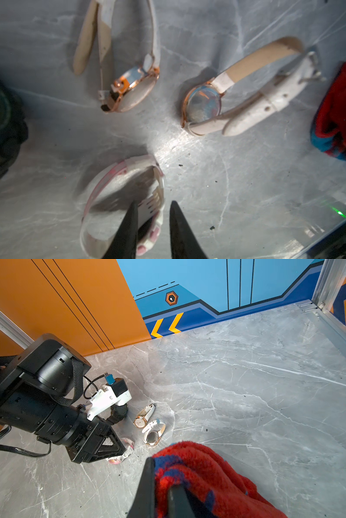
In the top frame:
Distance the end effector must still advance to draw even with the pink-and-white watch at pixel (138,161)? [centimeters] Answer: 1.9 centimeters along the approach axis.
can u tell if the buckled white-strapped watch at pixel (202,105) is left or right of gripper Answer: Pretty sure it's right.
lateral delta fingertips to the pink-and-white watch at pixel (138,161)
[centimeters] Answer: Probably 1.2 centimeters left.
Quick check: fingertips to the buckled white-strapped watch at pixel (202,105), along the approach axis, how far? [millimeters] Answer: It's 35 millimeters.
